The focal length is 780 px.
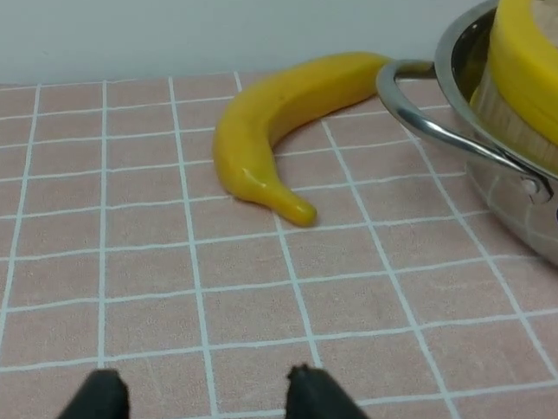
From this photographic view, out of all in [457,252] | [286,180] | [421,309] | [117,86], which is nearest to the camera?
[421,309]

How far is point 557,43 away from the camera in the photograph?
14.39 inches

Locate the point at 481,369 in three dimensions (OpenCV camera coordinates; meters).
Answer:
(0.084, 0.067, 0.339)

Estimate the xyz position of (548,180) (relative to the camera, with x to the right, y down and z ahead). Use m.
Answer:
(0.109, -0.012, 0.336)

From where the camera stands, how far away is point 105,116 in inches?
20.19

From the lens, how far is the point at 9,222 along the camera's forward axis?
1.362ft

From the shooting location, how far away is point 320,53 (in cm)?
57.2

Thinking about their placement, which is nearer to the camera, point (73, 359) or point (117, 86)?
point (73, 359)

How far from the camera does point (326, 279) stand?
1.257ft

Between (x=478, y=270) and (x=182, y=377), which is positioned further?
(x=478, y=270)

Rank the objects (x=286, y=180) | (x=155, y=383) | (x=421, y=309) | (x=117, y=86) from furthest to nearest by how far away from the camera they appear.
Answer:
1. (x=117, y=86)
2. (x=286, y=180)
3. (x=421, y=309)
4. (x=155, y=383)

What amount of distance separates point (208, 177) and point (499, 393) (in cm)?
20.4

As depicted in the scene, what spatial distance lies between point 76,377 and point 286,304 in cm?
10.3

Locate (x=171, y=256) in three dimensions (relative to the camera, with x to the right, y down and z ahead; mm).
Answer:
(-54, 24, 394)

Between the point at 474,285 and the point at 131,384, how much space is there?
0.168 meters

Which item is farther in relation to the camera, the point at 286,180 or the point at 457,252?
the point at 286,180

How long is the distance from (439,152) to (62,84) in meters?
0.270

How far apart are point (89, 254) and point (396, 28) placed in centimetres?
29.2

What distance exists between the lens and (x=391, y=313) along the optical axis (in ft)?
1.195

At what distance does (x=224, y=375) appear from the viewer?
0.330 meters

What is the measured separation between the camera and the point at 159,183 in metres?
0.449

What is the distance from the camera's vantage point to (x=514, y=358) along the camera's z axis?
13.56 inches
